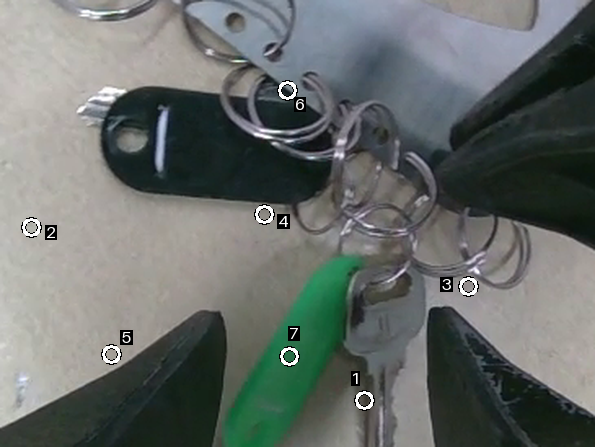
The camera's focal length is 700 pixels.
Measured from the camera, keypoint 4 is 155 millimetres away.
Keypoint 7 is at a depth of 150 millimetres.
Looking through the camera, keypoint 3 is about 168 millimetres away.
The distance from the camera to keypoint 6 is 152 millimetres.
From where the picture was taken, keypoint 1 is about 164 millimetres away.
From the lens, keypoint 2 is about 144 millimetres away.
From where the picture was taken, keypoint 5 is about 149 millimetres away.
